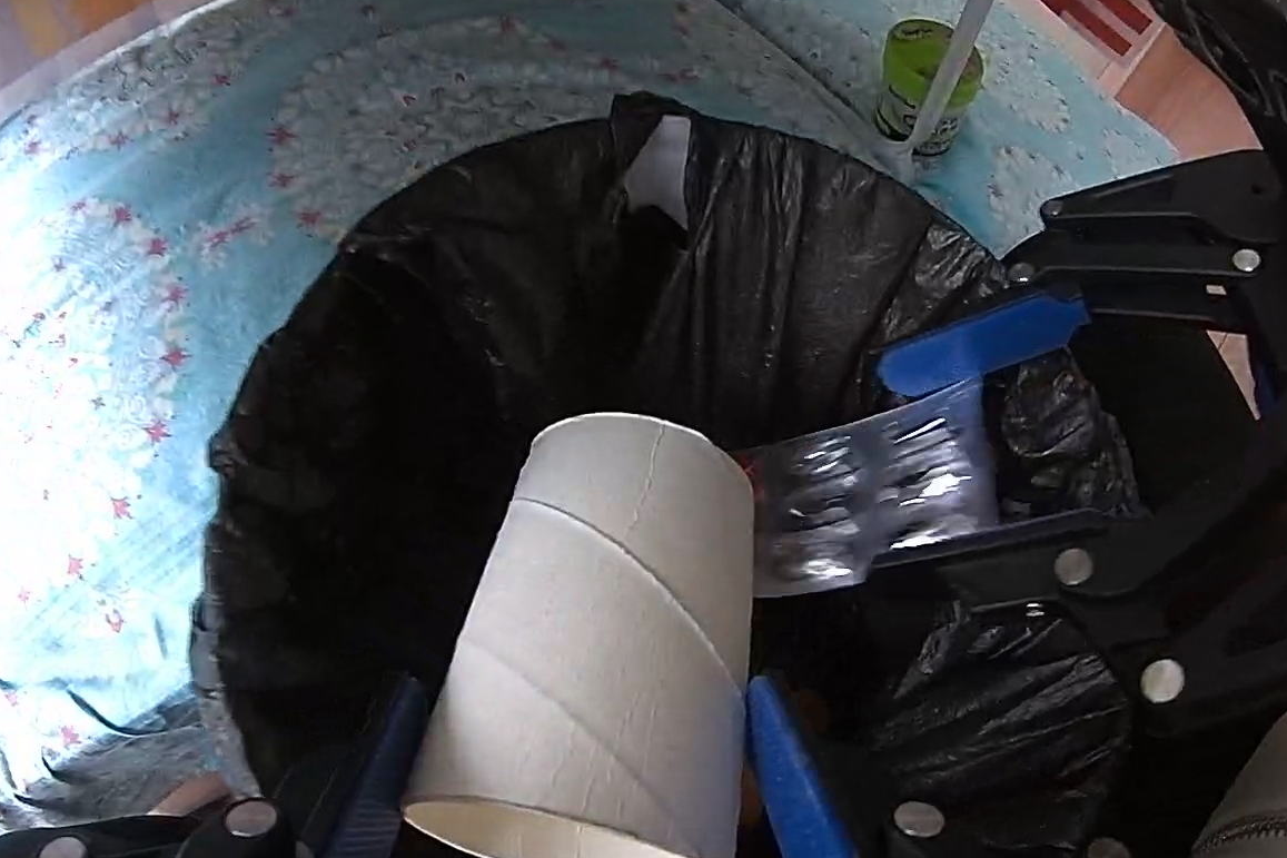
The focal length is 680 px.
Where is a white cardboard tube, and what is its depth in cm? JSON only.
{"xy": [601, 658], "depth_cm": 10.7}
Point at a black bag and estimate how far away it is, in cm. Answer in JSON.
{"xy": [456, 335], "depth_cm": 14.9}
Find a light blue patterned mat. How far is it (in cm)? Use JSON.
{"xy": [68, 422], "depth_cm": 26.7}
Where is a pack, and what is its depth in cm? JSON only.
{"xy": [869, 501], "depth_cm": 16.1}
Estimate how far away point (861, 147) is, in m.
0.397
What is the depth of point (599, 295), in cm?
16.9
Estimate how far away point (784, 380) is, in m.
0.206
